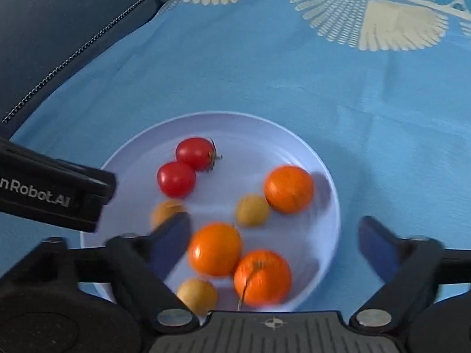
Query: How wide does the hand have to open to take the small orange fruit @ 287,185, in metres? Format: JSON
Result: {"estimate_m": 0.037}
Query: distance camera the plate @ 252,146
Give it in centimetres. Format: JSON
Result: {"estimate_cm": 29.6}
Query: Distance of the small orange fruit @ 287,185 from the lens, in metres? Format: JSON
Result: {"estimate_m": 0.247}
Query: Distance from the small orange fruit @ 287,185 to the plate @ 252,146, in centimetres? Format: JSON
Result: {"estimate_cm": 6.4}
